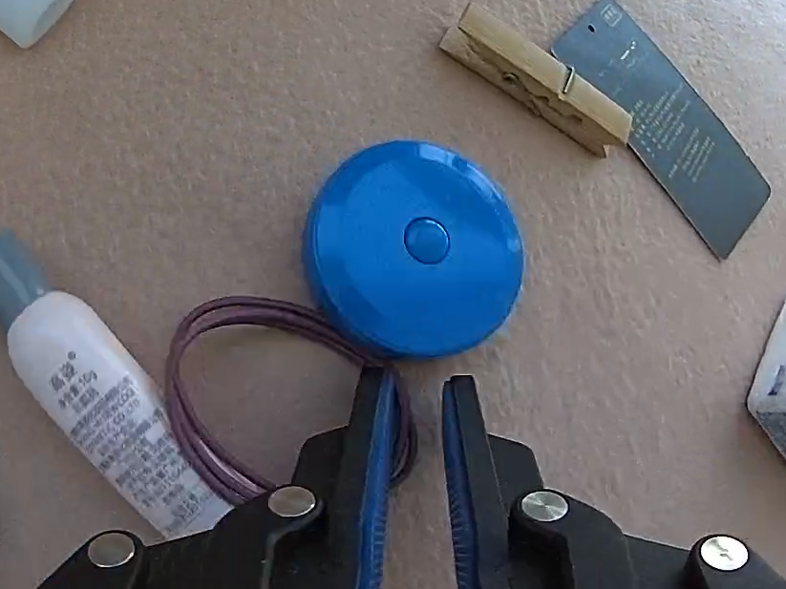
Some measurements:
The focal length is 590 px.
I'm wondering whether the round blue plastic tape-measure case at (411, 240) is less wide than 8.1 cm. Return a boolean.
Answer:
true
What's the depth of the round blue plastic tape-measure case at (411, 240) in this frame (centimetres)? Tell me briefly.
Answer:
Measured from the camera, the round blue plastic tape-measure case at (411, 240) is 12.5 cm away.
